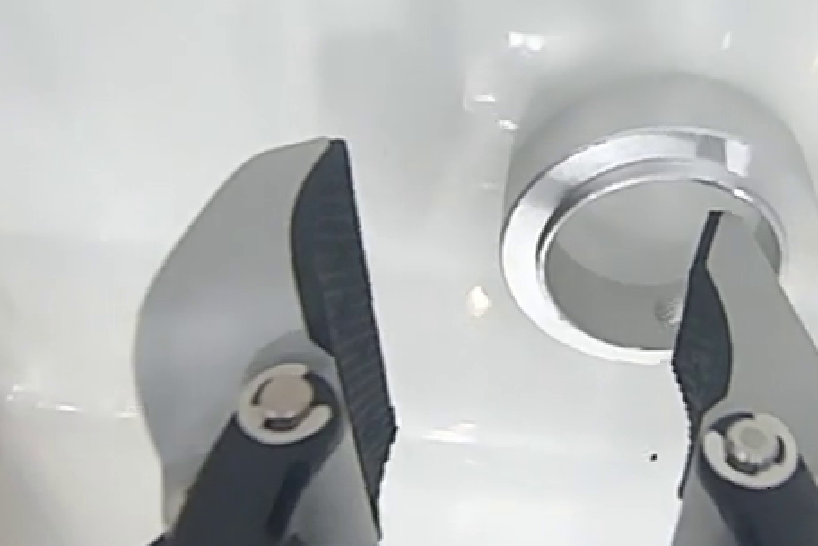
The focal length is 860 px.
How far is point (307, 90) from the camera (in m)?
0.133
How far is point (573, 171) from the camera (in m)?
0.130
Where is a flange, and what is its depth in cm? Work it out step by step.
Position in the image: (612, 185)
Edge pixels: (510, 289), (790, 134)
Size in pixels = √((790 - 510)² + (289 - 134)²) = 320 px
True size ≈ 5.0 cm
Distance from the camera = focal length · true size / size in pixels = 860 · 5.0 / 320 = 13.4 cm
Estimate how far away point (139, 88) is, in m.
0.135
